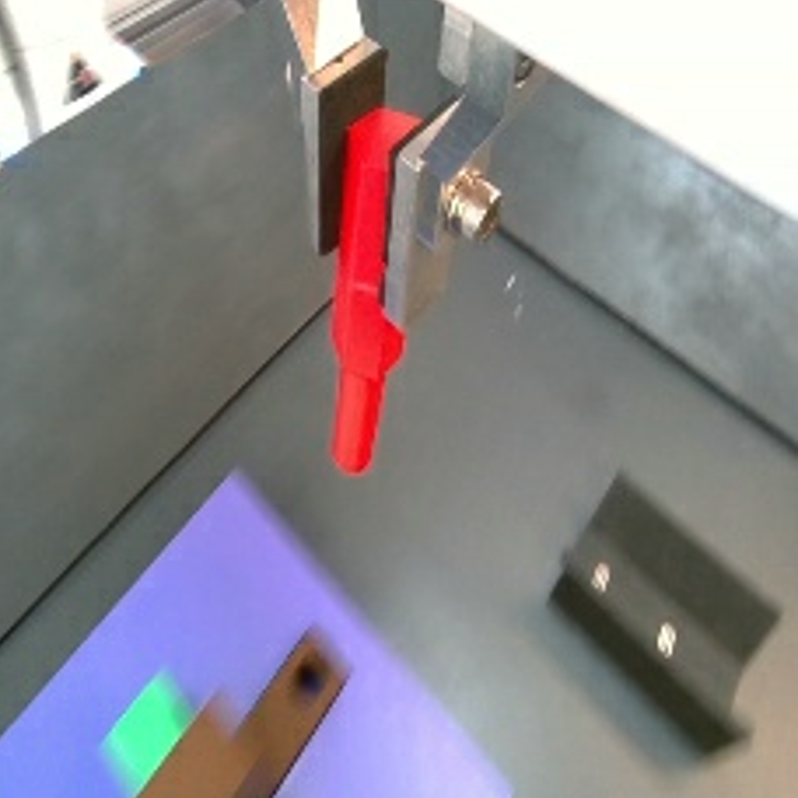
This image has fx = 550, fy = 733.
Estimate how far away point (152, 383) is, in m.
0.44
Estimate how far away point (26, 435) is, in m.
0.39
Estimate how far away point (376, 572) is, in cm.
41.3
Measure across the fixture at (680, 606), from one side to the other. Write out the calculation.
Actual size ~ 9.4 cm
Edge pixels: (619, 668), (723, 564)
Size in pixels = sqrt((723 - 619)**2 + (668 - 564)**2) = 147 px
